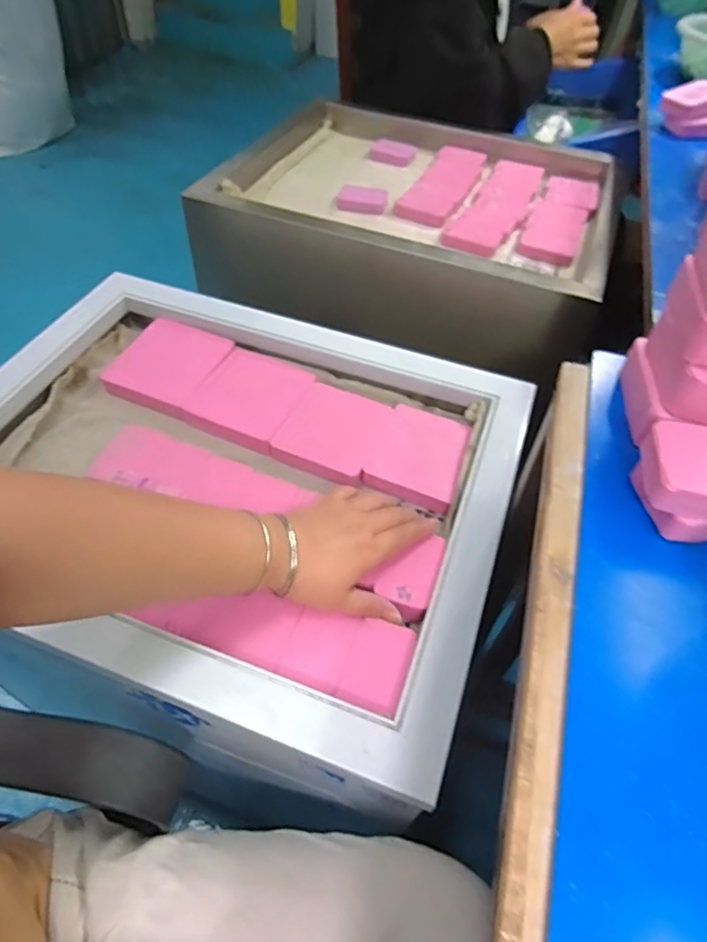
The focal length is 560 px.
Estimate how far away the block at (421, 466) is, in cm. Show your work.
Edge pixels: (367, 458), (455, 490)
Real span ≈ 9.2 cm
Span in the image = sqrt((455 - 367)^2 + (490 - 458)^2) = 94 px
Distance = focal length * real span / span in the image = 560 * 9.2 / 94 = 54.8 cm
